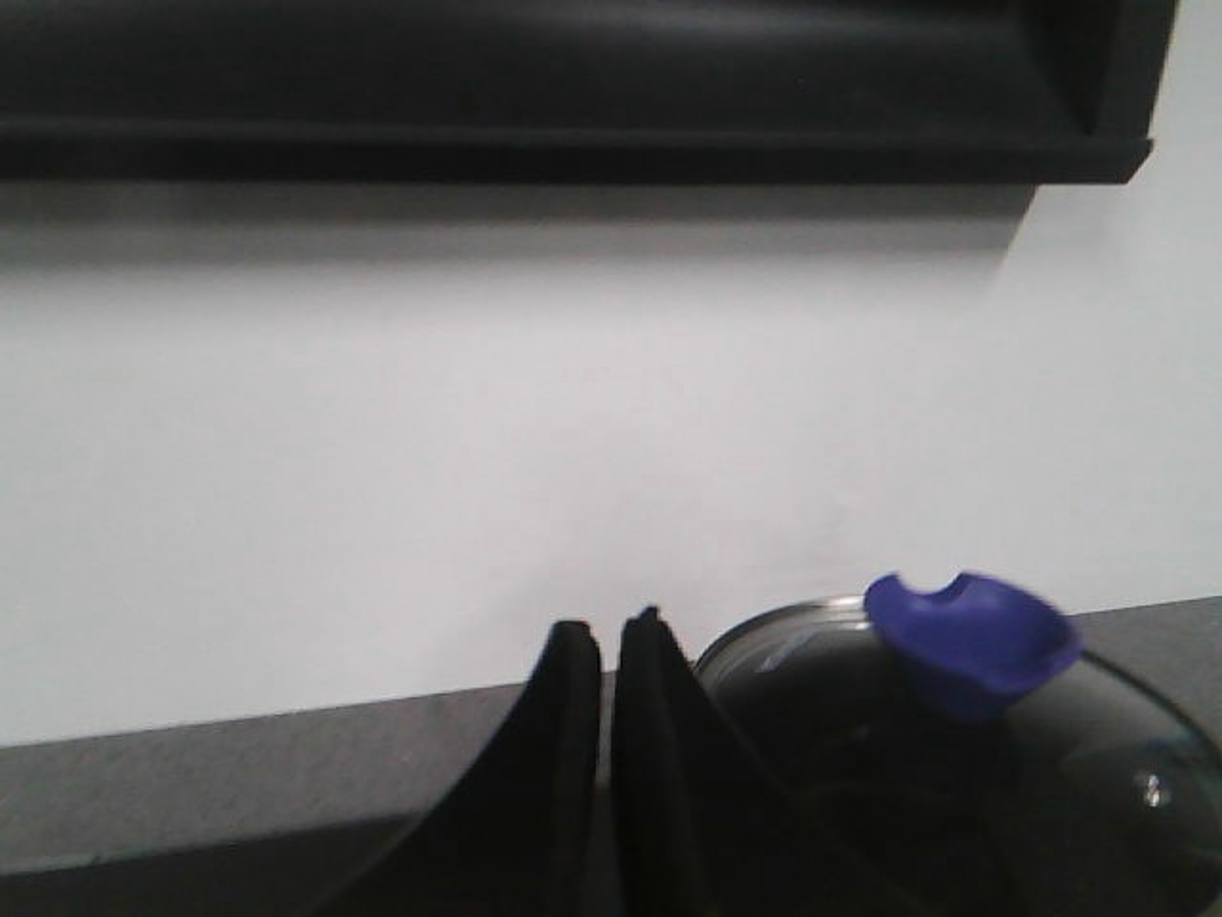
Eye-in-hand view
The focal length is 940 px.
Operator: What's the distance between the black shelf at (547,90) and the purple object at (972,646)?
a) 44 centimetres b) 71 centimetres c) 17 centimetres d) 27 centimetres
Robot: d) 27 centimetres
